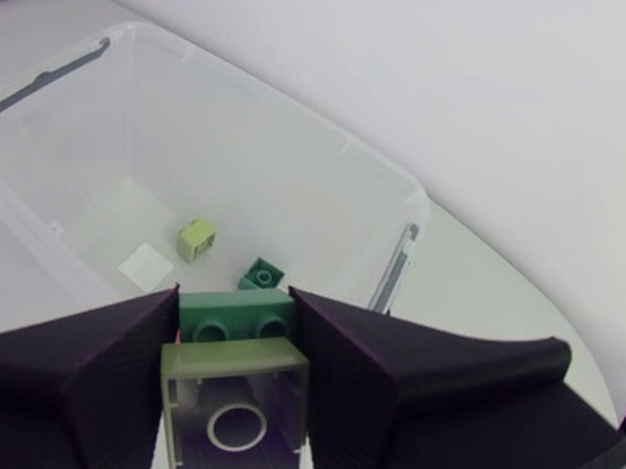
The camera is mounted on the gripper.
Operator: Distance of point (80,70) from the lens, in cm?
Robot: It's 23.8cm away.
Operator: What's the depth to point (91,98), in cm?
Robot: It's roughly 26.6cm from the lens.
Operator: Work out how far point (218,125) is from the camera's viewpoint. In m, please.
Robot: 0.291m, roughly.
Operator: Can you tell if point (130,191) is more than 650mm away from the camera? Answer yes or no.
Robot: no
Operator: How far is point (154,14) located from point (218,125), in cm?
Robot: Around 47.5cm, point to point.
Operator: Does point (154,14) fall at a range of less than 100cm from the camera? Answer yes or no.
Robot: yes
